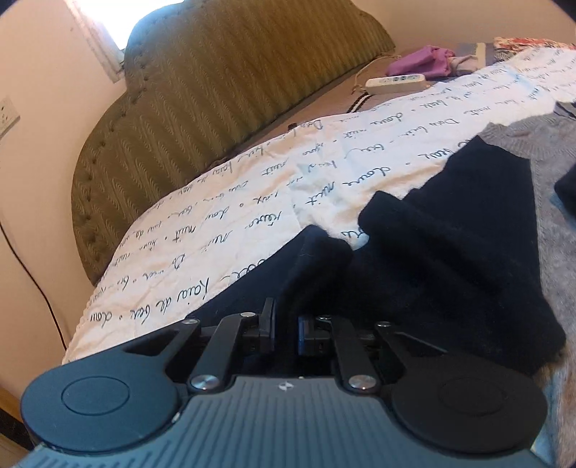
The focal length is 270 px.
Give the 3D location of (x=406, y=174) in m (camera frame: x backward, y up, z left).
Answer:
(-0.220, 0.063, -0.110)

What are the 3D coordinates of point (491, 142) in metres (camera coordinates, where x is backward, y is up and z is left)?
(-0.191, 0.099, -0.202)

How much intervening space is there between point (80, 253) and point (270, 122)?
71.0cm

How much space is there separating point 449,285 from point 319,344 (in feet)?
0.26

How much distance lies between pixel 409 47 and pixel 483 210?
6.510ft

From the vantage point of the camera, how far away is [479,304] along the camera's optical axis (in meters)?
0.11

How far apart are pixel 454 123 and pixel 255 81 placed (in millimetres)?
729

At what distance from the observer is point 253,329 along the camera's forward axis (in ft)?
0.33

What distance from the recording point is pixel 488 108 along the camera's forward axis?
24.1 cm

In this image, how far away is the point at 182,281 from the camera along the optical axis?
0.836ft

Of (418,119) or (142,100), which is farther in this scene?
(142,100)

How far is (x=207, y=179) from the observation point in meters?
0.44

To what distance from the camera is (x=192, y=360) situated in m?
0.08

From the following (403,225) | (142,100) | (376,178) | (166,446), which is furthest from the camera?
(142,100)

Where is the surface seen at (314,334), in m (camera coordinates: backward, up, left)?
(-0.098, -0.034, -0.011)

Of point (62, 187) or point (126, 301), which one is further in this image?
point (62, 187)

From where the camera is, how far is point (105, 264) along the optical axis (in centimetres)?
56.2

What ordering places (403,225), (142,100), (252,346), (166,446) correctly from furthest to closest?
(142,100)
(403,225)
(252,346)
(166,446)

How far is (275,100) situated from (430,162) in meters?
0.78

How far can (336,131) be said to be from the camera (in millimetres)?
364

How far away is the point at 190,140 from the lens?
0.68 meters

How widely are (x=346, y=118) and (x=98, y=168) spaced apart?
0.58 m

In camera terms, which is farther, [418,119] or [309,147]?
[309,147]
